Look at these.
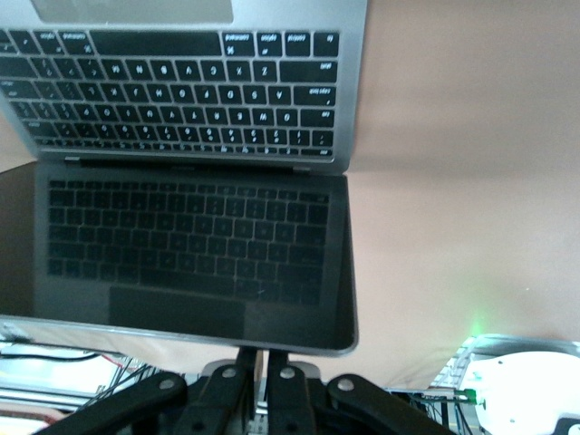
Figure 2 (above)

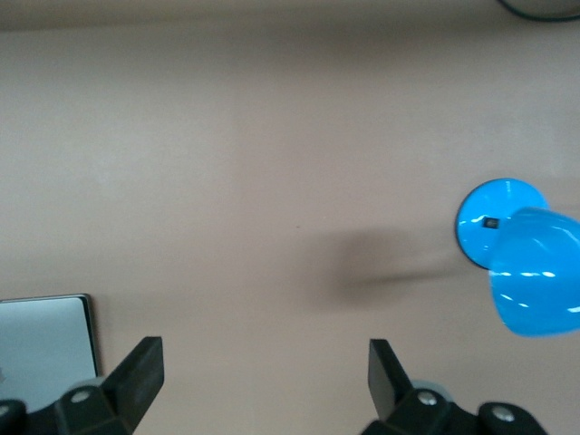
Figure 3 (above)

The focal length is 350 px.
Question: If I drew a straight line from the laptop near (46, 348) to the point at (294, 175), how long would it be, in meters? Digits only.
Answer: 0.461

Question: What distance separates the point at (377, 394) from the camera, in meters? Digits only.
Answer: 0.135

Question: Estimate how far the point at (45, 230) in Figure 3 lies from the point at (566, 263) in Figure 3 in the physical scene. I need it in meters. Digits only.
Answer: 0.642

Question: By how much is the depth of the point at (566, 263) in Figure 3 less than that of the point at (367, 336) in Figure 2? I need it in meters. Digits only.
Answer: 0.268

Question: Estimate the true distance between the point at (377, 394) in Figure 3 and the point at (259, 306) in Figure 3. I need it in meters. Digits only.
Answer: 0.420

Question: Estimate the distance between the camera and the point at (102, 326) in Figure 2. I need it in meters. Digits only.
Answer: 0.179

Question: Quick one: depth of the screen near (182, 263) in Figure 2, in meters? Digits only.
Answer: 0.234

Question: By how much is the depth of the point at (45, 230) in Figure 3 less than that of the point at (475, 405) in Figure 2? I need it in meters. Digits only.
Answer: 0.093

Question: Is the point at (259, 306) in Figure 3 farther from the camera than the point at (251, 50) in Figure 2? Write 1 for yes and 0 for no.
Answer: 1

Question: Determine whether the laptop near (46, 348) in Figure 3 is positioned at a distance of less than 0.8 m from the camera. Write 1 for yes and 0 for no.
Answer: 1

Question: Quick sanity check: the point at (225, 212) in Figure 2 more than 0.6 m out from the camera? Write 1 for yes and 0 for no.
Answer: 0

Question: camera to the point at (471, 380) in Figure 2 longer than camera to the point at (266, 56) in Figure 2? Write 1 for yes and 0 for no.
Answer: 1

